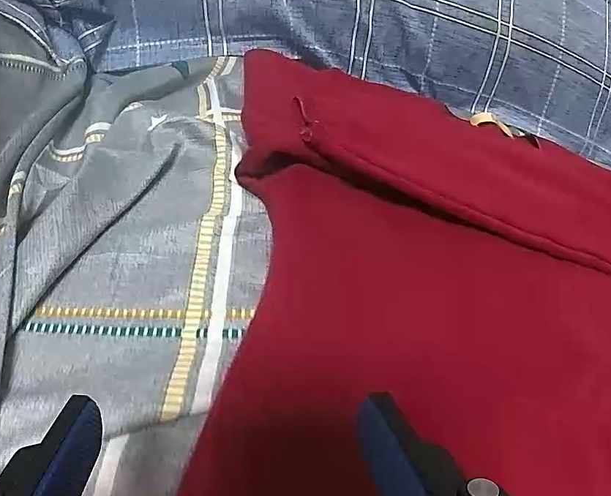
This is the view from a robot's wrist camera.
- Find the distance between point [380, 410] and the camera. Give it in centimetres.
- approximately 10.2 cm
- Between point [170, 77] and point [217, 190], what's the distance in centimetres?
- approximately 16.5 cm
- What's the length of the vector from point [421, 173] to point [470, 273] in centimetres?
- approximately 6.4 cm
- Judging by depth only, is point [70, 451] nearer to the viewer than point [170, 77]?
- yes
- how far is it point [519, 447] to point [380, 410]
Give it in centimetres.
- approximately 11.4 cm
